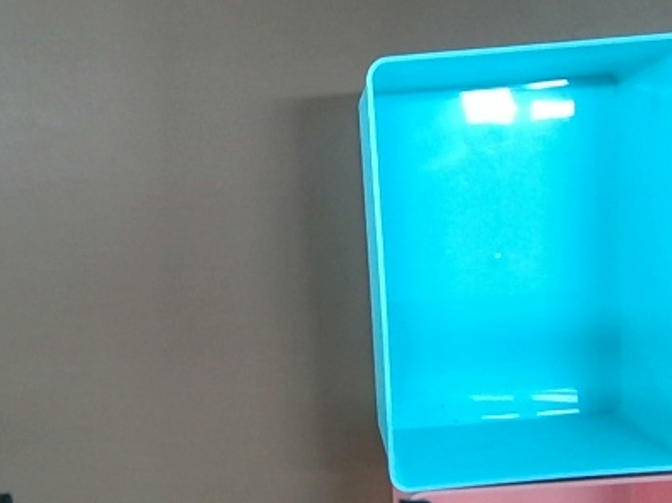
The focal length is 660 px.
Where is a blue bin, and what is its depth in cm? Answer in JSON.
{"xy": [537, 176], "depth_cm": 56.0}
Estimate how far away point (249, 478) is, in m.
0.59
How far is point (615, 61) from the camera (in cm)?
49.7
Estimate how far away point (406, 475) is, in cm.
50.7
